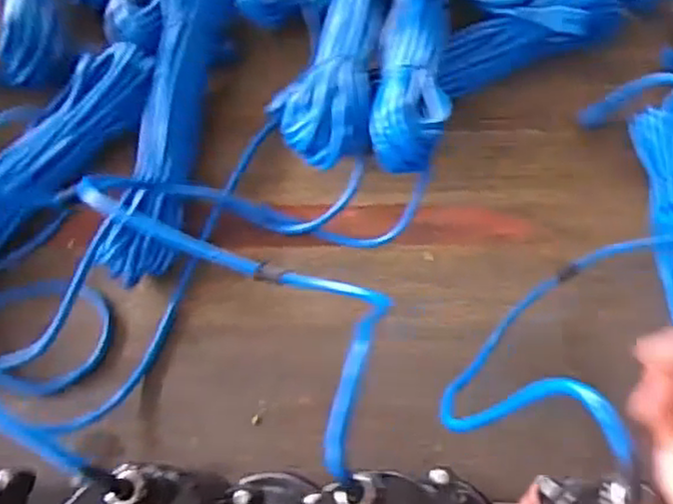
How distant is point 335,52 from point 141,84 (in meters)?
0.235

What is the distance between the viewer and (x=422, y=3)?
691 mm

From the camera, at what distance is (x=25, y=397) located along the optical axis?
672 millimetres

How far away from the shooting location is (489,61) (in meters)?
0.699

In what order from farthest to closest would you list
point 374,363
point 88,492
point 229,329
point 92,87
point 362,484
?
point 92,87 → point 229,329 → point 374,363 → point 88,492 → point 362,484

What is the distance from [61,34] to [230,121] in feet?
0.698

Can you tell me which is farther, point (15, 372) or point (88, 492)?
point (15, 372)

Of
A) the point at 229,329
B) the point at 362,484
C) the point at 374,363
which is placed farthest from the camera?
the point at 229,329

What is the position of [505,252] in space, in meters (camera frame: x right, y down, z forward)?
(0.160, 0.000, 0.640)

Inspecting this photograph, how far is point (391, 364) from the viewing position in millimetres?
609

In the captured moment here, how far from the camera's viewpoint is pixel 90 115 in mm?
774

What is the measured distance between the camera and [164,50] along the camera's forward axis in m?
0.770

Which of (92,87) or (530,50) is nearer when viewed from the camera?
(530,50)

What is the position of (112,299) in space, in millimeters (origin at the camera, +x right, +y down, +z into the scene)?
(-200, 46, 703)

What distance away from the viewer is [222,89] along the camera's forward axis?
2.674 feet

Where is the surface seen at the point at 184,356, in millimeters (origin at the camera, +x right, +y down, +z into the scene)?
(-133, 97, 677)

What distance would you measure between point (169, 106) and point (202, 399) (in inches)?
11.61

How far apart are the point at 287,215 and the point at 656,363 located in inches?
18.93

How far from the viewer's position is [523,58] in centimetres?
69.2

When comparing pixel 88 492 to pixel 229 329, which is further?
pixel 229 329

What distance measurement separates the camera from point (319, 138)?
616mm

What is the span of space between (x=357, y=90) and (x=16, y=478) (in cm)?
39.0

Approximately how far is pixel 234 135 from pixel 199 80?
0.070 m
